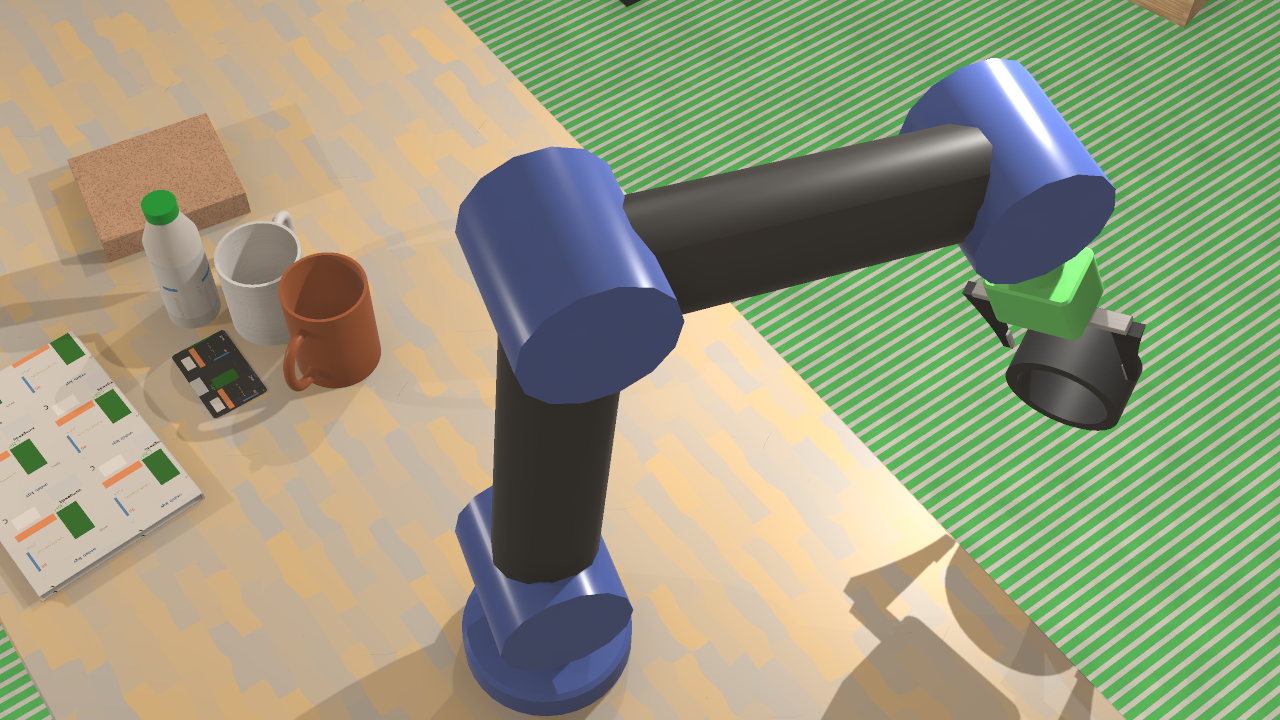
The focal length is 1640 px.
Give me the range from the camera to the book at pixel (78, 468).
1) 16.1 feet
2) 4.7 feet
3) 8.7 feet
2
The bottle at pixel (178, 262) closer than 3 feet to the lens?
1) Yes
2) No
2
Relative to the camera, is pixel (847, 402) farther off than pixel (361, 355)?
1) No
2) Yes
2
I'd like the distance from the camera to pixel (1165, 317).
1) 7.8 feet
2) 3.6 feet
1
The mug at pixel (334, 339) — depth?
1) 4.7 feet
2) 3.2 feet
1
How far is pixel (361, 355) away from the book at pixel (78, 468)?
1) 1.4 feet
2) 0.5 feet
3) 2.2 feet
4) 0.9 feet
4
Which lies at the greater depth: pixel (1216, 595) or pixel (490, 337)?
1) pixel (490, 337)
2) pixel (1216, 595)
2
